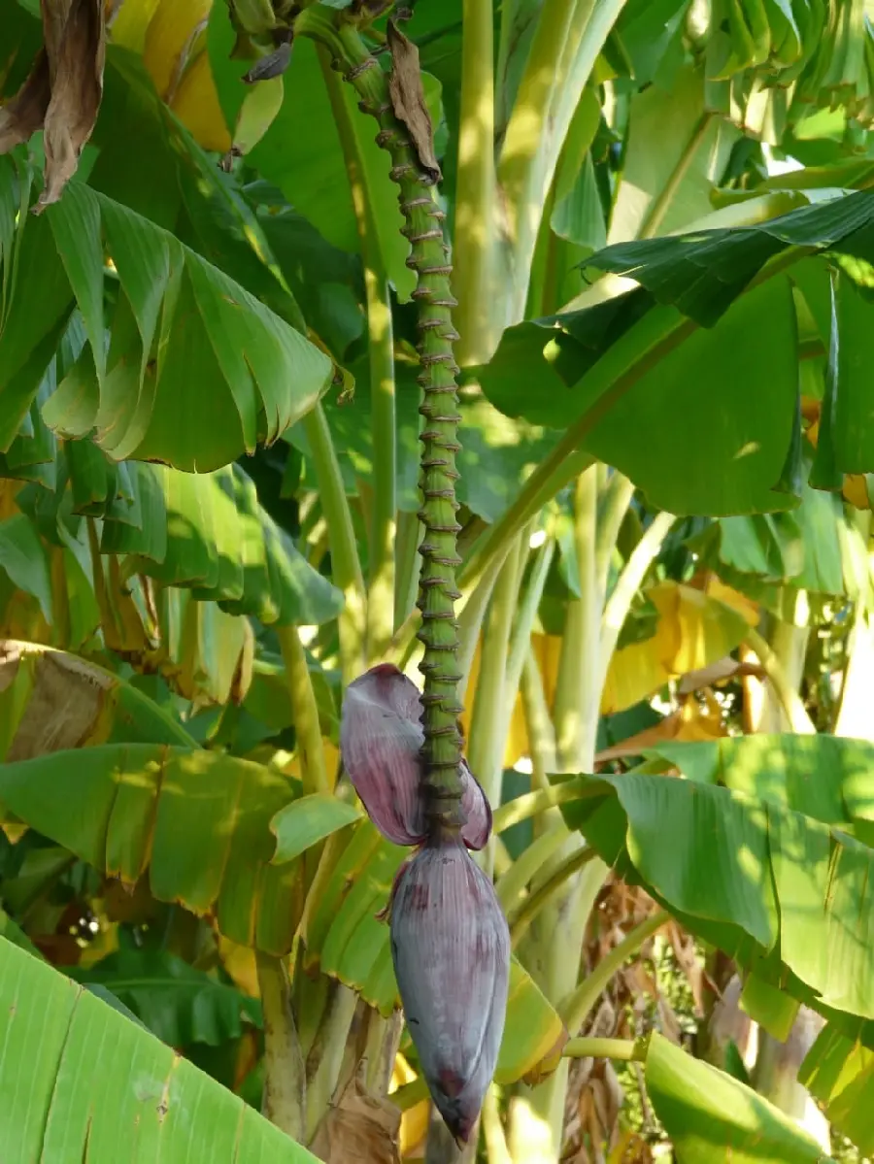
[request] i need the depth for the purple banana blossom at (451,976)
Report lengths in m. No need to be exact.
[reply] About 1.16 m
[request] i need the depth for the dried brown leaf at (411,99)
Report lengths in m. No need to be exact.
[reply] About 1.20 m
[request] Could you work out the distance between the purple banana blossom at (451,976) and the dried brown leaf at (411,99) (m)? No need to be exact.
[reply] About 0.58 m
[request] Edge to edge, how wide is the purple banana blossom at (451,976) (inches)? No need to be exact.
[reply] About 3 in
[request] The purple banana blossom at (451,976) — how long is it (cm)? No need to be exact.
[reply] About 20 cm
